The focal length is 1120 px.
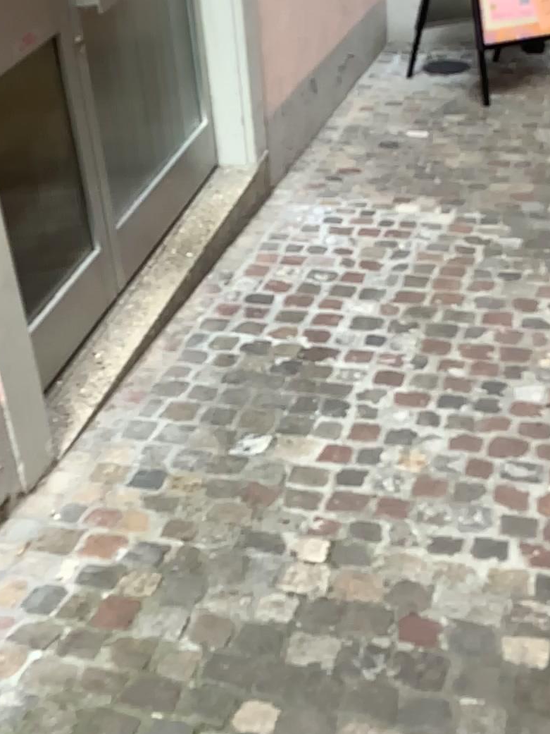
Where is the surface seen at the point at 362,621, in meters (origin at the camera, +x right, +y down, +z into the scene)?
(0.18, 0.51, 2.30)

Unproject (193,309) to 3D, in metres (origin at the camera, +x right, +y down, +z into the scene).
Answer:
(-0.27, -0.19, 3.67)

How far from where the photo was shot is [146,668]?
218cm

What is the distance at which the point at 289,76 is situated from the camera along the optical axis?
4804mm

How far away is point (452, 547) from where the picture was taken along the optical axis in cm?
252

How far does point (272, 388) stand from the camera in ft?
10.5

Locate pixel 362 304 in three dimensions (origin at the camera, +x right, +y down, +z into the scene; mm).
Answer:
(286, -206, 3655)

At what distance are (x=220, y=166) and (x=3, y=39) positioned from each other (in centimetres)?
169

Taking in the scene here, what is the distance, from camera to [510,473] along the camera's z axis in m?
2.77

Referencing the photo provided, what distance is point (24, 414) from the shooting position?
2689 millimetres

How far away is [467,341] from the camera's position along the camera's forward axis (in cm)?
340

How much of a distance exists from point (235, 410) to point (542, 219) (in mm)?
1736

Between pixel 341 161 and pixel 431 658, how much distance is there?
9.91 feet

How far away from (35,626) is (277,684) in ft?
1.73

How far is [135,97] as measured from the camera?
3.67 meters

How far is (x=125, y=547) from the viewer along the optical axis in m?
2.56
